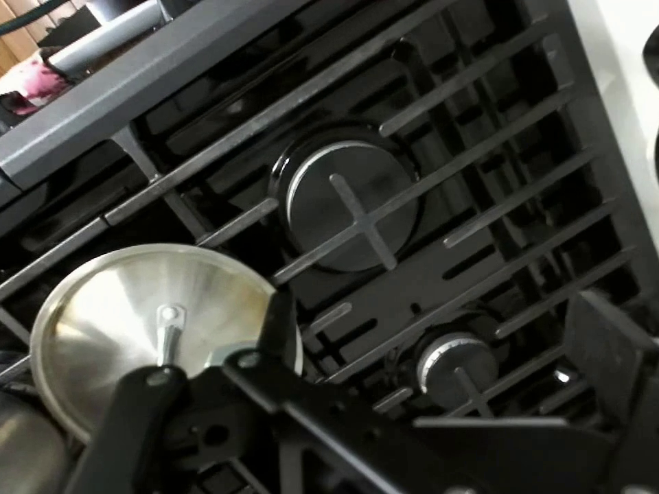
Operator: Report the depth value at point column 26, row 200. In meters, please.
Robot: approximately 0.367m
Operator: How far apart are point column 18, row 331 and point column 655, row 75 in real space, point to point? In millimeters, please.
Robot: approximately 504mm
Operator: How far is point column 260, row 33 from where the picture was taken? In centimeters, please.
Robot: approximately 31.9cm
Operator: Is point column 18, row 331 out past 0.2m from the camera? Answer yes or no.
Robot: yes
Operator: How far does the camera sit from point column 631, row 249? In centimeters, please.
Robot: approximately 42.0cm
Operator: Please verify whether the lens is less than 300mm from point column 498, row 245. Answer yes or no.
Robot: no
